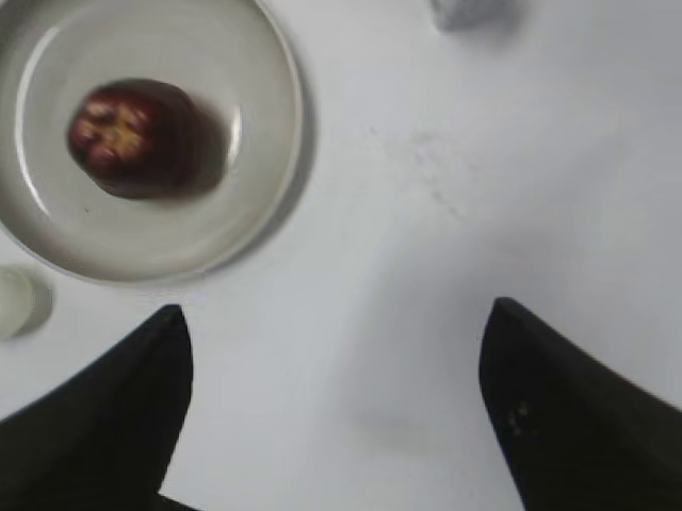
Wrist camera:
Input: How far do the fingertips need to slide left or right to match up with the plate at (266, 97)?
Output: Close to 4.0 cm to the left.
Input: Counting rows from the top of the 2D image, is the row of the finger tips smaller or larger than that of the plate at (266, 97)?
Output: The row number is larger for the finger tips.
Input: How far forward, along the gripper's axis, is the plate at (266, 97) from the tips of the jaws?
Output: The plate at (266, 97) is 23.6 cm ahead.
